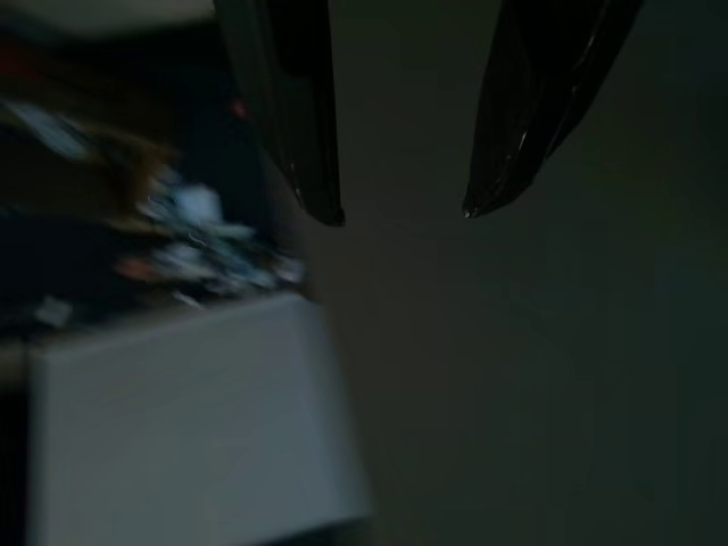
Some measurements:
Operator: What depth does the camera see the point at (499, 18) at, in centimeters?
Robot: The point at (499, 18) appears at a camera distance of 7.9 cm.
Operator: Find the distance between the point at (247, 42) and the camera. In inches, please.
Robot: The z-distance from the camera to the point at (247, 42) is 2.5 in.
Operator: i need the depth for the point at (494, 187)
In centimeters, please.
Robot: The distance from the camera to the point at (494, 187) is 9.0 cm.
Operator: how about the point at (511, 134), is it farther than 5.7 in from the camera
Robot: No
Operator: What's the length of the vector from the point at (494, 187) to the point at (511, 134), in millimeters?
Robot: The real-world distance between the point at (494, 187) and the point at (511, 134) is approximately 13 mm.
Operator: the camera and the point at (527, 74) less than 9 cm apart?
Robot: Yes
